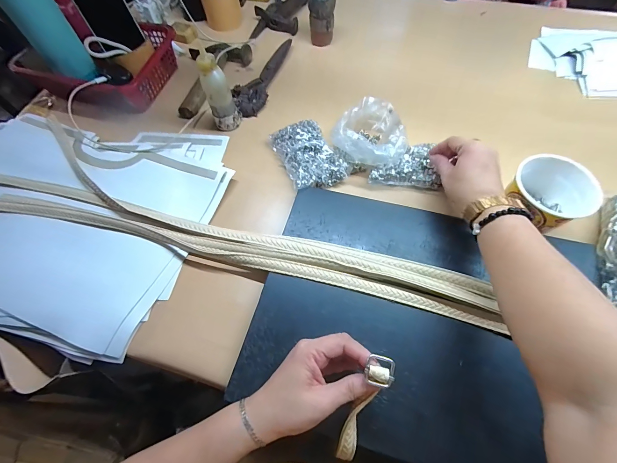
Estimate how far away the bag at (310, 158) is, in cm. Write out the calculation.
Opposite edges: (292, 123), (329, 187)
Physical span parallel to the image plane ≈ 12.2 cm
Span in pixels = sqrt((329 - 292)^2 + (187 - 123)^2) = 74 px
Focal length ≈ 290 px
Depth = focal length * physical span / span in pixels = 290 * 12.2 / 74 = 47.8 cm
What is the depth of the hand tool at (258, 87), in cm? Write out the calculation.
Opposite edges: (232, 95), (292, 40)
Physical span parallel to the image plane ≈ 16.6 cm
Span in pixels = sqrt((292 - 232)^2 + (95 - 40)^2) = 81 px
Depth = focal length * physical span / span in pixels = 290 * 16.6 / 81 = 59.4 cm
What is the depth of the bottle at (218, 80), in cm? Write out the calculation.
Opposite edges: (223, 49), (232, 131)
Physical span parallel to the image plane ≈ 13.5 cm
Span in pixels = sqrt((232 - 223)^2 + (131 - 49)^2) = 82 px
Depth = focal length * physical span / span in pixels = 290 * 13.5 / 82 = 47.7 cm
